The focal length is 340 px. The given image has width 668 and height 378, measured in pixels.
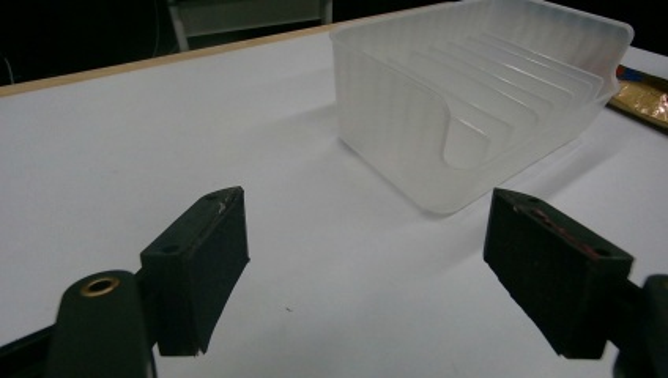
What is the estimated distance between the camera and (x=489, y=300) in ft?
0.670

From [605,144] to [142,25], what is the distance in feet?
5.498

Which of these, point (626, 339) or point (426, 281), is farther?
point (426, 281)

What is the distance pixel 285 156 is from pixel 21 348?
0.243m

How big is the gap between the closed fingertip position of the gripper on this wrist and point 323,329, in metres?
0.103

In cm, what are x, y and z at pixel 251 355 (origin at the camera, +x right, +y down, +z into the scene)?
(-4.3, 8.6, 17.6)

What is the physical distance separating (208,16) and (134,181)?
159.9 cm

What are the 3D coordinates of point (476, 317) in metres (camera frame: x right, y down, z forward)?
(0.082, 0.074, 0.196)

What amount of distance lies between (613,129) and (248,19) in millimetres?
1732

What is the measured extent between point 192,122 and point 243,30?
1639mm

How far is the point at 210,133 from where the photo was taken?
1.024 feet

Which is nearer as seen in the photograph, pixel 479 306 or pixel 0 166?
pixel 479 306

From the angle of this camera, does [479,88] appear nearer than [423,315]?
No

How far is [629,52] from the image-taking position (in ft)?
1.645

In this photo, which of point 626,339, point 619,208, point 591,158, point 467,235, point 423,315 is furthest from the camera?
point 591,158

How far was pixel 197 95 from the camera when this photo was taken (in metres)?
0.357

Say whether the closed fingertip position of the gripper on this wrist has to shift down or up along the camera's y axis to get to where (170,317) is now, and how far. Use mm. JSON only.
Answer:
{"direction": "down", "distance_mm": 18}

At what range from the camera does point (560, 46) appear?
321mm

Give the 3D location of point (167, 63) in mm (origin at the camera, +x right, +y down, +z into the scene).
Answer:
(-200, -151, 408)

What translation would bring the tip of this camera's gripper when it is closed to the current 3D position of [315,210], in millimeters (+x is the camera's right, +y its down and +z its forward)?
(-23, 8, 137)

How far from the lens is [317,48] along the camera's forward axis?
18.19 inches

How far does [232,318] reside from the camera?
0.623ft

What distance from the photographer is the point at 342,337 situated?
0.605ft

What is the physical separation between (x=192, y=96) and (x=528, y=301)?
1.170ft

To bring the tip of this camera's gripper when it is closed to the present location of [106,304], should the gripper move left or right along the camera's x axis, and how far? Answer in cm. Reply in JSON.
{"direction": "left", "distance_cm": 4.8}

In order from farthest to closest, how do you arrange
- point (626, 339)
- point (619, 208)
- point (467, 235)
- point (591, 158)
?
point (591, 158)
point (619, 208)
point (467, 235)
point (626, 339)

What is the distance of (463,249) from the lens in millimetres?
230
